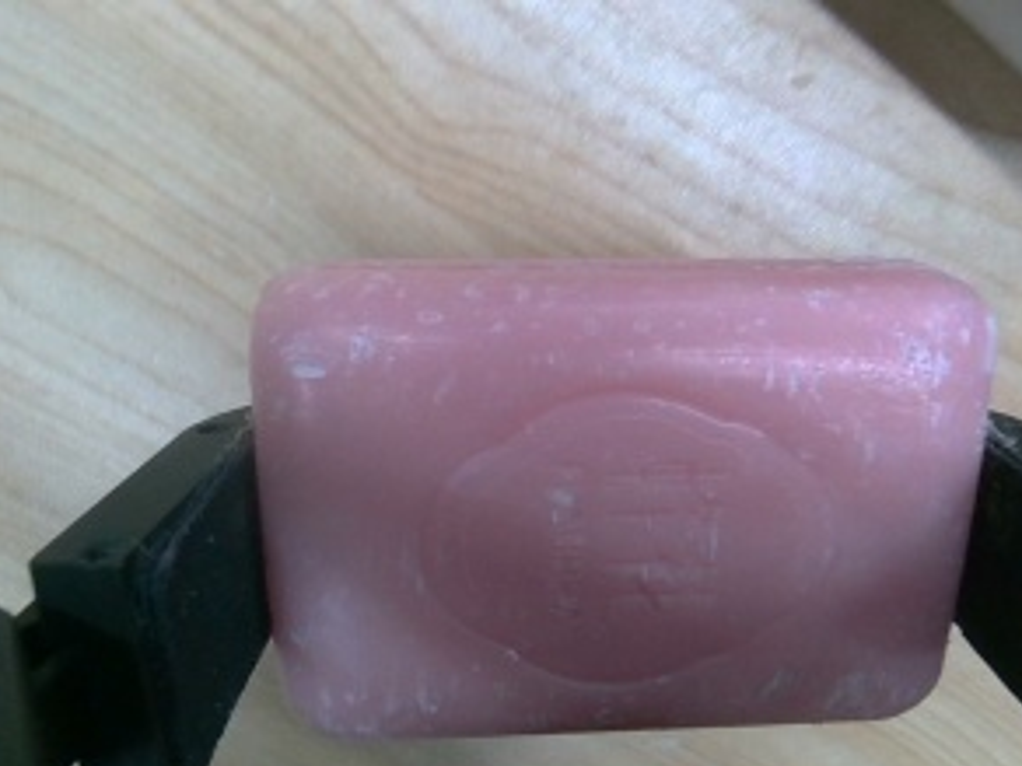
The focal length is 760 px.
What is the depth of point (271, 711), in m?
0.147
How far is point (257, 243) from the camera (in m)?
0.120
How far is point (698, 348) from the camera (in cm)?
6.6
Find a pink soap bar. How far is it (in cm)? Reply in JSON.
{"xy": [621, 463], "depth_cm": 6.8}
